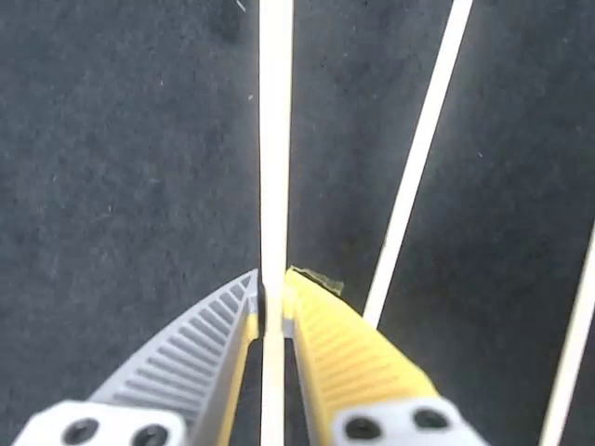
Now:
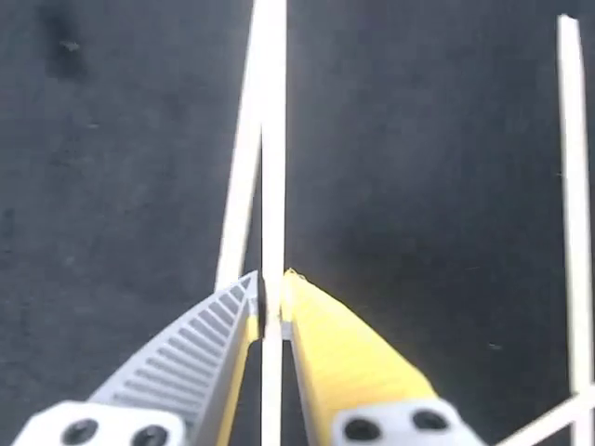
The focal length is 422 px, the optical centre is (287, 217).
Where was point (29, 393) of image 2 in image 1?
hidden
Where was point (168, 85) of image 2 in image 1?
[347, 53]
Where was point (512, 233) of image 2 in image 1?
out of view
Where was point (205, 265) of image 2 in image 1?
[368, 252]
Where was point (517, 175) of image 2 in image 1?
out of view
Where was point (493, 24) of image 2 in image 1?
out of view
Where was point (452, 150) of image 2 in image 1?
out of view
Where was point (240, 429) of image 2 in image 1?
hidden
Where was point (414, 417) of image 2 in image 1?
on the gripper
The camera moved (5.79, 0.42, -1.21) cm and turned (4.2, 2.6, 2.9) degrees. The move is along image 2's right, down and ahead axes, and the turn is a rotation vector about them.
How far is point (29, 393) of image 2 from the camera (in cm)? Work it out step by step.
Same point in image 1: hidden, so can't triangulate
Estimated depth: about 17.7 cm
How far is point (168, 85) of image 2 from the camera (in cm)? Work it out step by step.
Same point in image 1: (347, 53)
Lens distortion: small
Without the rotation = (347, 53) rotated by (-4.2, -2.6, -2.9) degrees = (319, 86)
Parallax in x = 319 - 168 = 151 px
Pixels from centre = 319 - 287 = 32 px
Depth = (focal length * move right - pixels from centre * move ahead) / parallax = (422 * 5.79 - 32 * (-1.21)) / 151 = (2443.38 - (-38.72)) / 151 = 2482.1 / 151 = 16.4 cm
